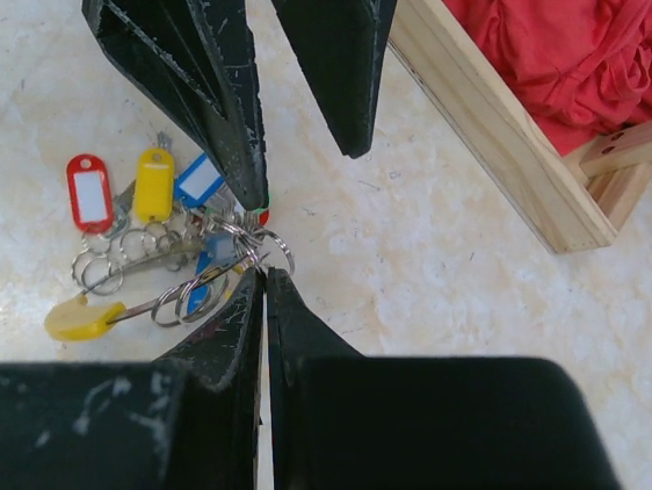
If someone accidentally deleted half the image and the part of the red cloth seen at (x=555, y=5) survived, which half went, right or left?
left
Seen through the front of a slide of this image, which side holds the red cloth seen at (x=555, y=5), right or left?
right
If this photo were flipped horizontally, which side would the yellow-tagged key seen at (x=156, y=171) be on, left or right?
right
